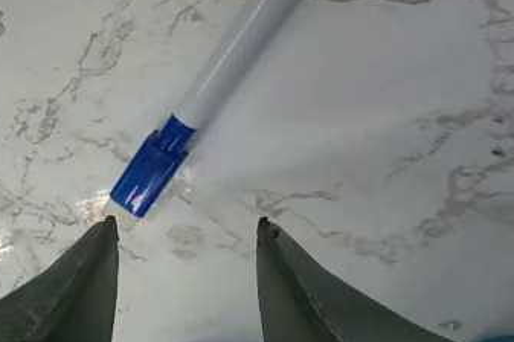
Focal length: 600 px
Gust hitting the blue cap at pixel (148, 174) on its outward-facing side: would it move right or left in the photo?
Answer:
right
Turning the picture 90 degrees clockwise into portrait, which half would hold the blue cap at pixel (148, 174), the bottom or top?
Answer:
top
